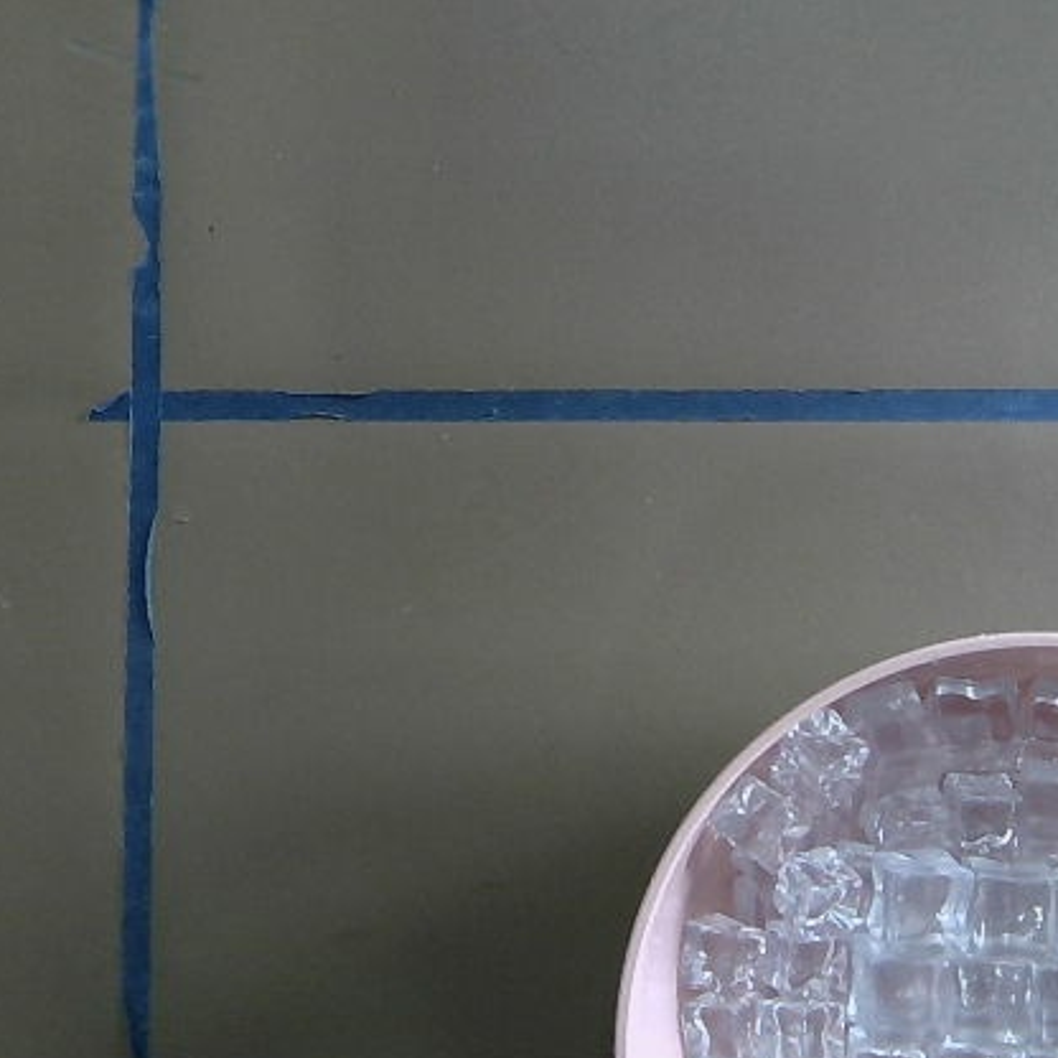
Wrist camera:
the ice at (982,799) width, estimated (cm): 1.8
the ice at (982,799) observed depth (cm): 32.5
